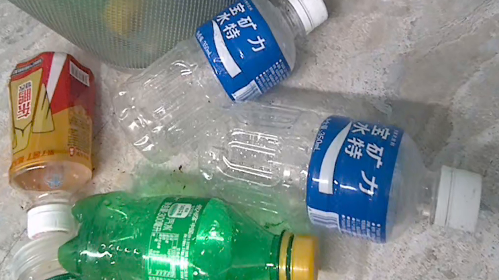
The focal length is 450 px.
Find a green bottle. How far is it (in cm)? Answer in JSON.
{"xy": [165, 248], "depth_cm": 26.1}
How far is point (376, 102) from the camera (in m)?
0.320
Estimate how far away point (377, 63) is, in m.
0.332
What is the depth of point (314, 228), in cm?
29.9
